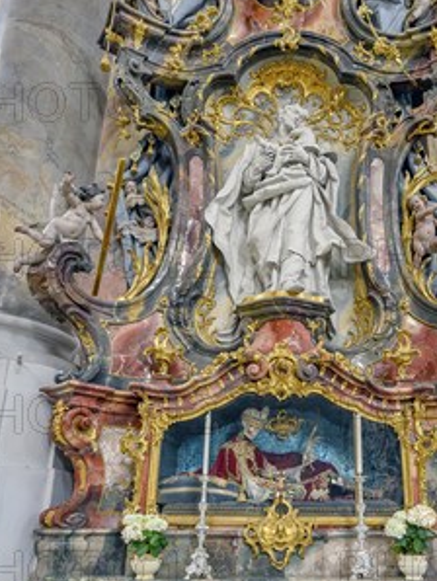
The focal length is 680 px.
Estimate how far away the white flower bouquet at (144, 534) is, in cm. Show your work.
Edge pixels: (121, 534), (167, 534)
Physical span ≈ 28.6 cm
Span in the image = 167 - 121 = 46 px
Depth = focal length × physical span / span in the image = 680 × 28.6 / 46 = 422.8 cm
